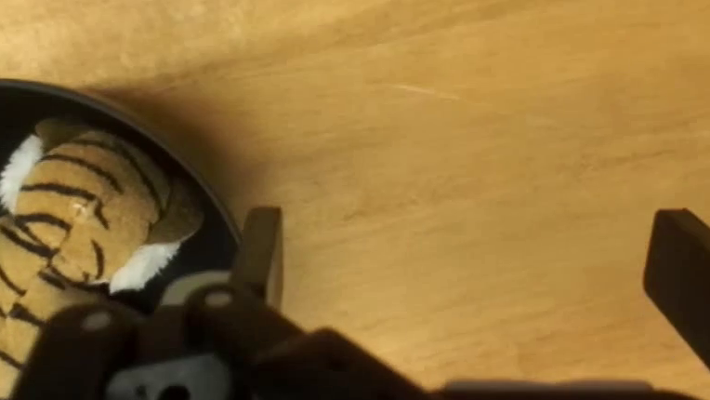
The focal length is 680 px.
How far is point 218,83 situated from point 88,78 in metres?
0.054

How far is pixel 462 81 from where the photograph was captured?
293 mm

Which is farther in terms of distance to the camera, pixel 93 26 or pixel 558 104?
pixel 558 104

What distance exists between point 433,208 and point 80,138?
15.3 cm

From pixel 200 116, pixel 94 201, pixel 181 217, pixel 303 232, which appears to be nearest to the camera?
pixel 94 201

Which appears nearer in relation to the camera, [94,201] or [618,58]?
[94,201]

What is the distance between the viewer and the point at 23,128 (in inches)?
10.59

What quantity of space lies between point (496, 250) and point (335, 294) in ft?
0.255

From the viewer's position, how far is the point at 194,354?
0.366ft

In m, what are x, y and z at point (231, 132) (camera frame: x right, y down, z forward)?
(-0.053, -0.029, 0.292)

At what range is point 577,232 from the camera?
32.0 centimetres

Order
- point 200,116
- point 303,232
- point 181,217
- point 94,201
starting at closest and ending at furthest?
1. point 94,201
2. point 181,217
3. point 200,116
4. point 303,232

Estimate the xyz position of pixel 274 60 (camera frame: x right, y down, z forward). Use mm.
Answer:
(-34, -59, 283)

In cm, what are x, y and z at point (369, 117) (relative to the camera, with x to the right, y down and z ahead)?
(0.6, -3.6, 29.5)

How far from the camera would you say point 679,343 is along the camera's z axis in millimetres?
344

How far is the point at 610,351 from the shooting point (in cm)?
34.2

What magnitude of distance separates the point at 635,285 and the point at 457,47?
0.145 metres

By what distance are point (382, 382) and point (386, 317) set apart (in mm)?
239

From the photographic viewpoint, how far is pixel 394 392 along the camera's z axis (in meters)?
0.088

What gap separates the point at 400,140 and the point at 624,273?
0.127 metres

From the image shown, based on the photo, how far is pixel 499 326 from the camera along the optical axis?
33.3 cm

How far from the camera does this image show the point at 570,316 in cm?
33.4

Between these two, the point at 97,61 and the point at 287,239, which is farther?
the point at 287,239
